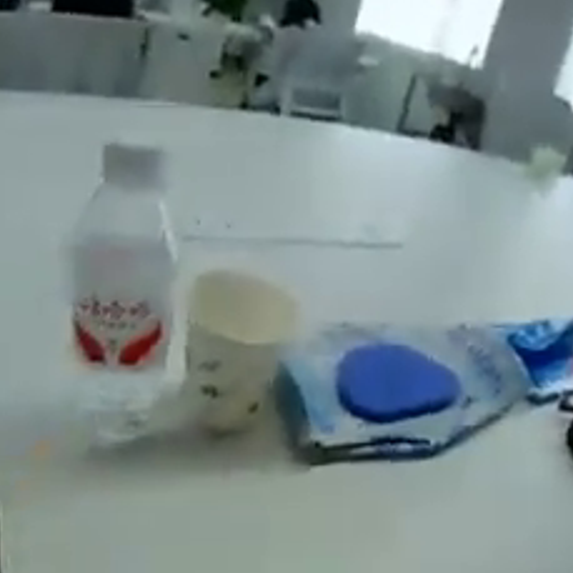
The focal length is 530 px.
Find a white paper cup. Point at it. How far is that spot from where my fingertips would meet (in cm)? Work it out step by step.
Where the fingertips would meet: at (270, 484), depth ≈ 12.4 cm
White paper cup: at (238, 314), depth ≈ 31.5 cm
Ahead = object depth - fingertip depth = 31.5 - 12.4 = 19.1 cm
Right of the fingertips ≈ -2.3 cm
Down from the fingertips ≈ -3.0 cm
Distance = √(ahead² + right² + down²) = √(19.1² + (-2.3)² + (-3.0)²) = 19.5 cm
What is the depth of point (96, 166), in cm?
66.2
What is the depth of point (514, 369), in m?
0.430
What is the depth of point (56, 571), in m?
0.214
